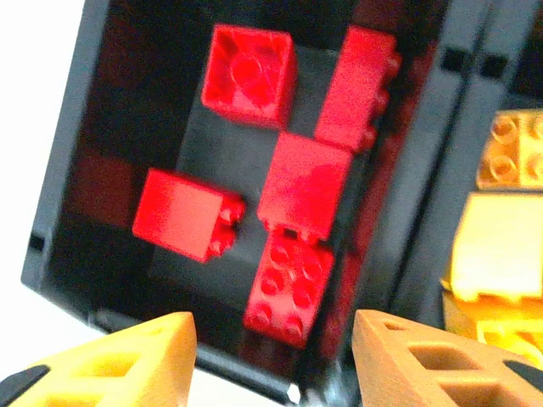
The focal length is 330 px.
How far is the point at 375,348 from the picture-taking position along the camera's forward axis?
0.076 m

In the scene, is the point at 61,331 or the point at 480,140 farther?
the point at 61,331

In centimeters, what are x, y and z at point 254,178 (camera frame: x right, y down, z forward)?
(-0.7, -1.4, 17.9)

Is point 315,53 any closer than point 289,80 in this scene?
No

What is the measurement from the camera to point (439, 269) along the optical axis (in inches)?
3.65

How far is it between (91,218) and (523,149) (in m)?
0.179

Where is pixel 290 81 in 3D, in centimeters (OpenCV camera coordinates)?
(1.1, -5.6, 15.2)

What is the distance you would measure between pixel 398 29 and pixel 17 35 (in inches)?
8.60

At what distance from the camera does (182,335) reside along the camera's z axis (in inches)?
3.22

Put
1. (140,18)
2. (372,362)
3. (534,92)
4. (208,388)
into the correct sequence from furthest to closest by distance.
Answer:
(208,388)
(534,92)
(140,18)
(372,362)

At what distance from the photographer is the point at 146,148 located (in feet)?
0.506

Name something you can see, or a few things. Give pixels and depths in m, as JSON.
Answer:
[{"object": "black bin", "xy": [59, 170], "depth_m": 0.114}]

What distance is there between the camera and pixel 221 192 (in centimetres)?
15.5

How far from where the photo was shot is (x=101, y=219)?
0.138 meters

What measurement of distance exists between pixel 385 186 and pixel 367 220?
0.016 metres

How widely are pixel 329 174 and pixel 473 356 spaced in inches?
3.53

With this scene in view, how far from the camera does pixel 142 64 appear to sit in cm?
13.4

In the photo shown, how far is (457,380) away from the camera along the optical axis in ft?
0.188
